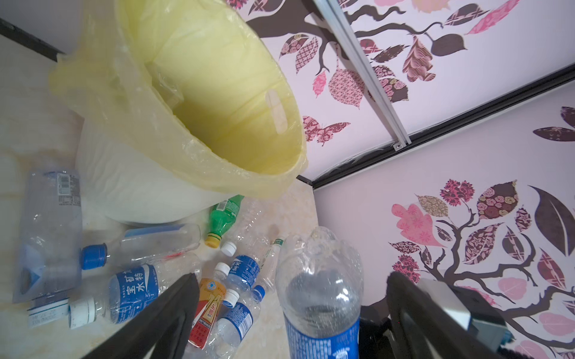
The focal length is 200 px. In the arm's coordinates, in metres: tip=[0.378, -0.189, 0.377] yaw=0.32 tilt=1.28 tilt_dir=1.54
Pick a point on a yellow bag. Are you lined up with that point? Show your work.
Yellow bag: pixel (170, 70)
Going straight down, the gripper lands at: (97, 319)
Error right in the picture ≈ -0.077 m (as if seen from straight overhead; perspective puts the point's pixel right of the landing spot)
Error up in the picture ≈ 0.327 m
Picture right, in the arm's axes = (cos(yaw), sin(yaw)) = (cos(0.32), sin(0.32)) = (0.949, 0.315)
Picture up, in the arm's axes = (-sin(yaw), cos(yaw)) = (-0.315, 0.949)
Move = error right × picture right + error up × picture up = -0.077 × (0.949, 0.315) + 0.327 × (-0.315, 0.949) = (-0.176, 0.286) m
Target = tip + move = (0.378, -0.189) + (-0.176, 0.286) = (0.202, 0.097) m
Length of the move = √((-0.176)² + 0.286²) = 0.336 m
Lined up (within 0.02 m)? 0.336 ≥ 0.02, so no
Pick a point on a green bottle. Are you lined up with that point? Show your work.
Green bottle: pixel (224, 212)
Going straight down, the gripper lands at: (97, 319)
Error right in the picture ≈ 0.141 m
Error up in the picture ≈ 0.189 m
Picture right, in the arm's axes = (cos(yaw), sin(yaw)) = (cos(0.32), sin(0.32)) = (0.949, 0.315)
Picture up, in the arm's axes = (-sin(yaw), cos(yaw)) = (-0.315, 0.949)
Move = error right × picture right + error up × picture up = 0.141 × (0.949, 0.315) + 0.189 × (-0.315, 0.949) = (0.074, 0.224) m
Target = tip + move = (0.378, -0.189) + (0.074, 0.224) = (0.452, 0.035) m
Length of the move = √(0.074² + 0.224²) = 0.236 m
Lined up (within 0.02 m)? 0.236 ≥ 0.02, so no
